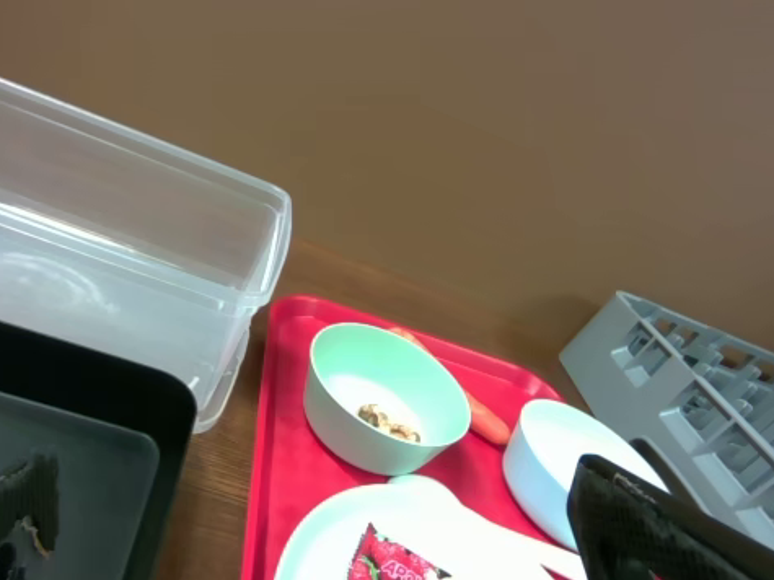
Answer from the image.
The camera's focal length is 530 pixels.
<question>Considering the red tray near (300, 473) and the carrot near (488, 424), which is closer to the gripper's fingertip position?</question>
<answer>The red tray.</answer>
<question>Given that the pale green bowl near (369, 367) won't move, must the carrot go left or right to reach it?</question>
<answer>Left.</answer>
<question>Which way in the image, up or down, should the robot move the pale green bowl near (369, 367) to put it at the red tray near (300, 473)?</question>
<answer>Down.</answer>
<question>Does a 52 centimeters forward stroke of the gripper carry the fingertips past the pale green bowl near (369, 367)? True or false?</question>
<answer>True.</answer>
